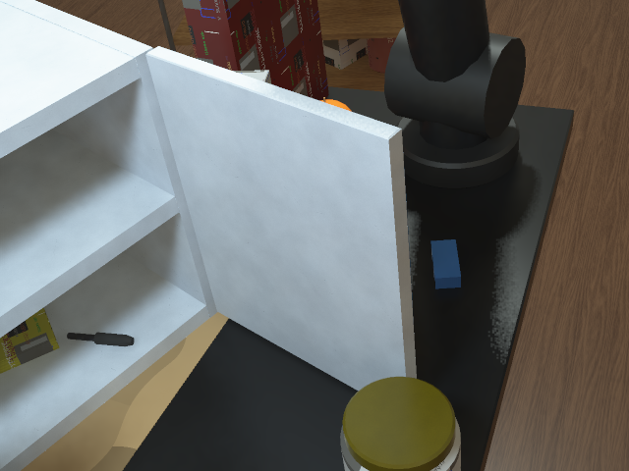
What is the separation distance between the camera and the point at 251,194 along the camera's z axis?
66.0cm

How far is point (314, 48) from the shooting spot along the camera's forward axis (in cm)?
104.2

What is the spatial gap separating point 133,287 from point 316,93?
1.235 ft

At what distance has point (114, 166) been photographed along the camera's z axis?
2.530 feet

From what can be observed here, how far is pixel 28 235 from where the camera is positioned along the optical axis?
2.322 ft

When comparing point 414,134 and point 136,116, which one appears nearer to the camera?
point 136,116

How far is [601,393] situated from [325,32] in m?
0.854

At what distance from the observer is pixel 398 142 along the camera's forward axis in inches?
20.83

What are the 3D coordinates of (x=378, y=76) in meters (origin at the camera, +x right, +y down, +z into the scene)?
(0.138, -0.341, 1.799)

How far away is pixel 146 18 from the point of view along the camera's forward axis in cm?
285.5

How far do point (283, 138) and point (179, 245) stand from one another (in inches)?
9.00

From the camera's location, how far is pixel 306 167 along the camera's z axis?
1.939 feet

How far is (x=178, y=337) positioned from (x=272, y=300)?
0.118m

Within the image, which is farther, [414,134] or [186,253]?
[414,134]

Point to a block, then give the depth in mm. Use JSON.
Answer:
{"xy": [445, 264], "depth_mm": 822}

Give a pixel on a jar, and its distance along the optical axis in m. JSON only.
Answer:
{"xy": [400, 428], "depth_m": 0.585}

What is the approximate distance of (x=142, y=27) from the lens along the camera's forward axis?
2803 mm

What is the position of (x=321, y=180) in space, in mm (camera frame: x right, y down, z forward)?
(5, -39, 588)

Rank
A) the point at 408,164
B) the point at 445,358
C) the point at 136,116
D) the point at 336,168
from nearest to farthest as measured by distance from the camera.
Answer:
the point at 336,168 → the point at 136,116 → the point at 445,358 → the point at 408,164
